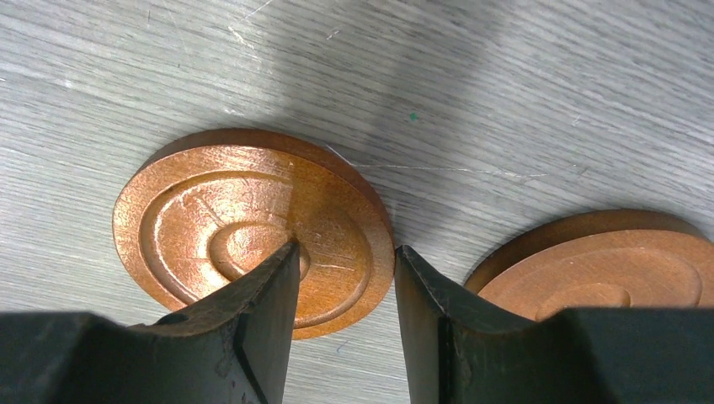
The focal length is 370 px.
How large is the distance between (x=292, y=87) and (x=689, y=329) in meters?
0.10

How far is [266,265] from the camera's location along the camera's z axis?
0.11 metres

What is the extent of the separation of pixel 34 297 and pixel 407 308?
0.19m

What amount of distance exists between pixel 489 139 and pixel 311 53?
0.207 ft

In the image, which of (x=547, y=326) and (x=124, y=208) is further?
(x=124, y=208)

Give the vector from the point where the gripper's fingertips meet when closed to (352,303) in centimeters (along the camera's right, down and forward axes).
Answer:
(0.3, 2.4, 1.0)

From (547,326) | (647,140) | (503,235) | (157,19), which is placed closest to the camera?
(547,326)

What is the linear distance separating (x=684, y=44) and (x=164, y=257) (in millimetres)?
186

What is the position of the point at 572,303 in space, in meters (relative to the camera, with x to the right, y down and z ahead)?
(0.099, 0.044, 0.163)

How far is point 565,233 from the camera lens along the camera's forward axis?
0.446ft

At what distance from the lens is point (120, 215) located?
5.22 inches

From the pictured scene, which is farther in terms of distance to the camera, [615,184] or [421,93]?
[615,184]

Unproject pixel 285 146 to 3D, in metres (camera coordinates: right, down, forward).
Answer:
(-0.022, -0.020, 0.118)

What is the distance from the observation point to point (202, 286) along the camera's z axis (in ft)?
0.51

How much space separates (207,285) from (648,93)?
0.17 metres

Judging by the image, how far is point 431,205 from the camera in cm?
13.8

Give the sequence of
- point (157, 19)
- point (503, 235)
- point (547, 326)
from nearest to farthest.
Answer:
point (547, 326)
point (157, 19)
point (503, 235)

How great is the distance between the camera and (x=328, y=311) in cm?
16.2

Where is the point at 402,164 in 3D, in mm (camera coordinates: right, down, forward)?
(17, -15, 127)

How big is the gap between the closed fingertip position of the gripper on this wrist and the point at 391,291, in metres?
0.04

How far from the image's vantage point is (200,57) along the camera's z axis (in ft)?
0.34

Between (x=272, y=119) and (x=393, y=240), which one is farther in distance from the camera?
(x=393, y=240)

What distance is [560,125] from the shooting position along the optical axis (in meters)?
0.12

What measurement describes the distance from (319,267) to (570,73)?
0.355ft

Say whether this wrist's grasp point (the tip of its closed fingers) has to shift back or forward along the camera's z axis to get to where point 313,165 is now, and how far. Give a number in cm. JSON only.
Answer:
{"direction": "back", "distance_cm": 2.9}

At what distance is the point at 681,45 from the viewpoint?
0.328ft

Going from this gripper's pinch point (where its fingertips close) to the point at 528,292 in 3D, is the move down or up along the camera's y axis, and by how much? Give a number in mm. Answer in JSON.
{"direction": "down", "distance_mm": 19}
